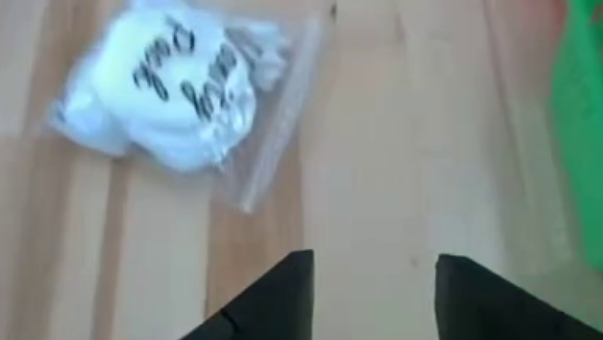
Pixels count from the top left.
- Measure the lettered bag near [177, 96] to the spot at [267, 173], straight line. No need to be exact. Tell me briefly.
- Roughly 2 inches in a straight line.
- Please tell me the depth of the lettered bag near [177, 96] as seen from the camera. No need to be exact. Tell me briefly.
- Depth: 8 inches.
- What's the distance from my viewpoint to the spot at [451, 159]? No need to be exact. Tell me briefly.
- 9 inches.
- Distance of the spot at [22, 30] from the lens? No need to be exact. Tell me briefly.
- 10 inches or so.
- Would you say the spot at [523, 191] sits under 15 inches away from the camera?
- Yes
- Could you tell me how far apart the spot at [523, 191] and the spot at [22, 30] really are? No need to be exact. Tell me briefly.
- Roughly 10 inches in a straight line.
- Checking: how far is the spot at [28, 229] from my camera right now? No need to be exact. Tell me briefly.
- Maybe 9 inches.
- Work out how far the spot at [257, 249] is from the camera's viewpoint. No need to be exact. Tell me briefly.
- 8 inches or so.
